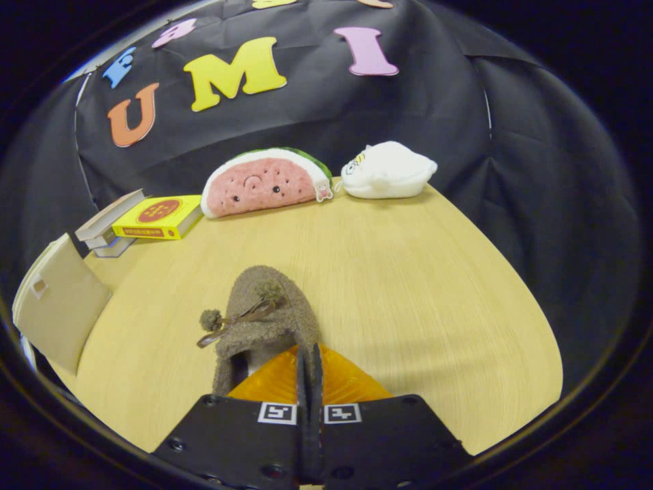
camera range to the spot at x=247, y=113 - 57.6 centimetres
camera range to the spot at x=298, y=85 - 52.0 centimetres
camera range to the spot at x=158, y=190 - 70.8 centimetres
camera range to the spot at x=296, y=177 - 42.9 centimetres
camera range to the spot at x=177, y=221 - 42.2 centimetres
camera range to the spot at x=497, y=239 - 66.4 centimetres
